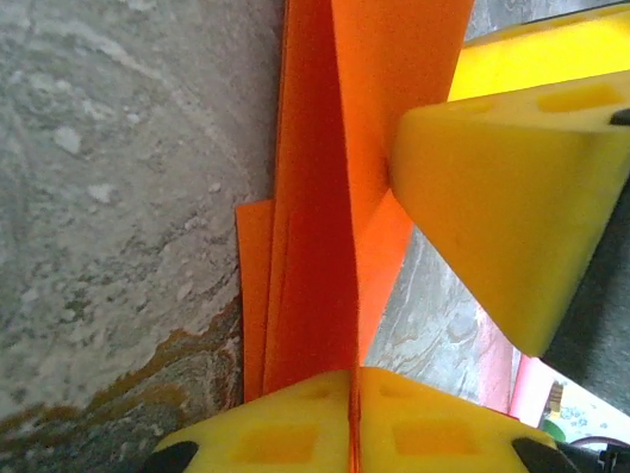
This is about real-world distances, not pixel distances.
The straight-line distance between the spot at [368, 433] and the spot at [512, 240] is 3 cm.
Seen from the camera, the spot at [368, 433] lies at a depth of 7 cm.
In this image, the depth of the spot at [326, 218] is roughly 8 cm.
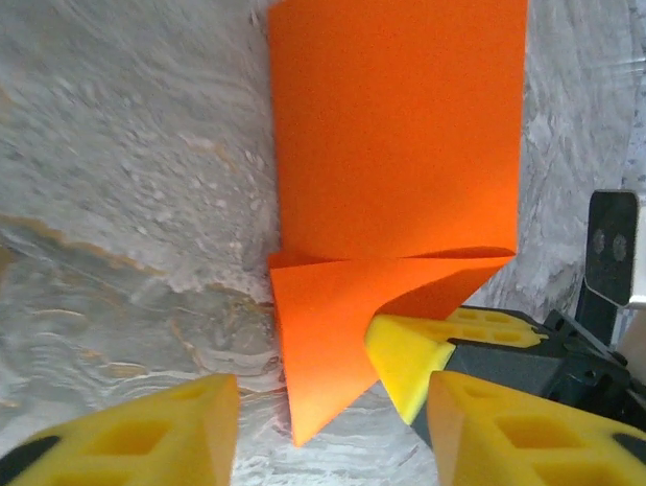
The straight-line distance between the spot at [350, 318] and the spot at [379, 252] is 3 cm.
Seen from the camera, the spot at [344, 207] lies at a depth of 16 cm.
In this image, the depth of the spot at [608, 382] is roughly 13 cm.
